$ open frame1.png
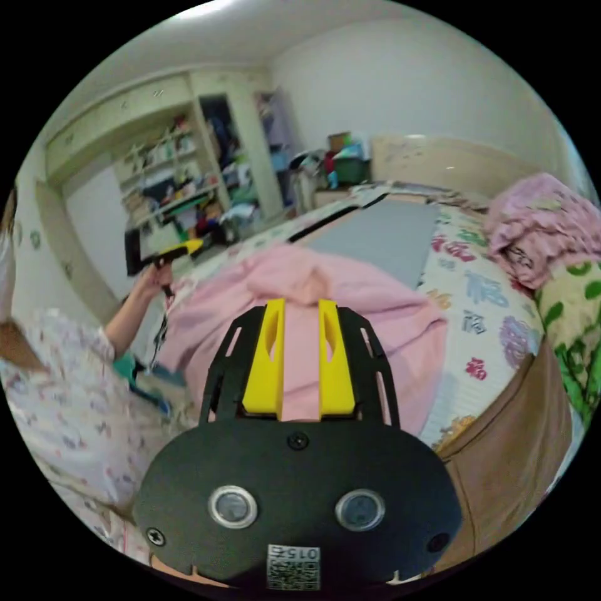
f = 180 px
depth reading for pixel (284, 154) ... 3.07m.
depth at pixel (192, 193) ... 2.37m.
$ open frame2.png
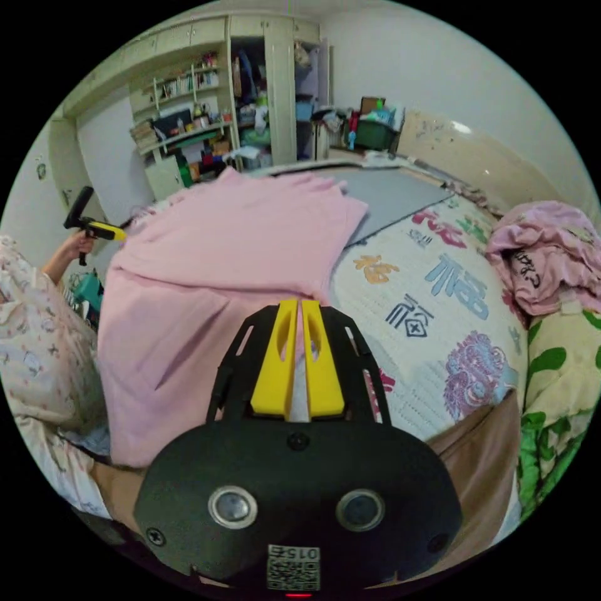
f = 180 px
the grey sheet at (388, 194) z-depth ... 0.68m.
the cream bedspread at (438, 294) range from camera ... 0.32m.
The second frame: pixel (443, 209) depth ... 0.64m.
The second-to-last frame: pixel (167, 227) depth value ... 2.34m.
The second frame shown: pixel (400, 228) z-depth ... 0.48m.
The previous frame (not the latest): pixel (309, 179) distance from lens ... 2.65m.
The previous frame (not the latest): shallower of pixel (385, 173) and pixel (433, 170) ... Pixel (433, 170).
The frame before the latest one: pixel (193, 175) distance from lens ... 2.67m.
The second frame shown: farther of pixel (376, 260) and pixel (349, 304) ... Pixel (376, 260).
